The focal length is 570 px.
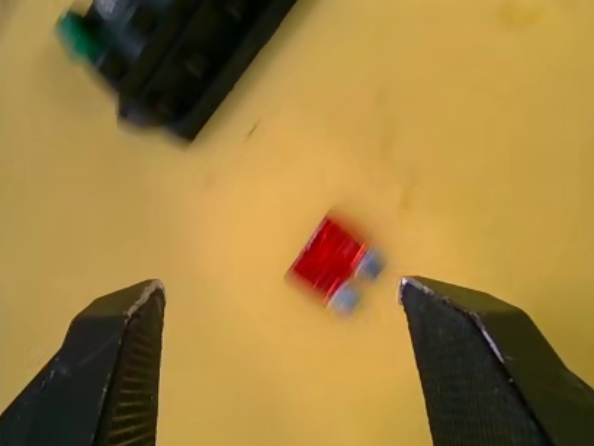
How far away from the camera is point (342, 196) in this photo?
14.3 cm

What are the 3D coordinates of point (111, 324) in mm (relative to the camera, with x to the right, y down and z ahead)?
(-25, 14, 73)

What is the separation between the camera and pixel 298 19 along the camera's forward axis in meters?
0.161

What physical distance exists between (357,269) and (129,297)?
0.210 ft

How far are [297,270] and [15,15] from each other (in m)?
0.193

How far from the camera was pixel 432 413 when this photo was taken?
0.092 m

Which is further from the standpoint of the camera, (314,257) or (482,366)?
(314,257)

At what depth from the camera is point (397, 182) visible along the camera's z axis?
0.137 metres

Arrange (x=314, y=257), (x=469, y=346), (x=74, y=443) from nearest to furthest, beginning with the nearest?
(x=74, y=443) → (x=469, y=346) → (x=314, y=257)

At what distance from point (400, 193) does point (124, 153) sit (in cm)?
9.9

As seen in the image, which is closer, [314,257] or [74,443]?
[74,443]

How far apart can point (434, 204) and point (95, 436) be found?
0.094 meters

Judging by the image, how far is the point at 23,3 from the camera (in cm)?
24.3

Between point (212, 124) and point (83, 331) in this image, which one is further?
point (212, 124)

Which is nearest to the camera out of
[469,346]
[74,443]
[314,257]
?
[74,443]

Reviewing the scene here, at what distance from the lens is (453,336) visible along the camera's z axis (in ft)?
0.276

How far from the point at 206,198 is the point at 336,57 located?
0.053 m

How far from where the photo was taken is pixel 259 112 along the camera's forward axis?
16.3 cm

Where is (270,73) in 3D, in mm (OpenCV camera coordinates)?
(-8, -42, 163)

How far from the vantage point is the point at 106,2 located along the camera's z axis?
0.156 metres

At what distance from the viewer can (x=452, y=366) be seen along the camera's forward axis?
8.4 centimetres

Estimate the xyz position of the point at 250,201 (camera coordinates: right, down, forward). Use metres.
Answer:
(-0.013, -0.006, 0.158)
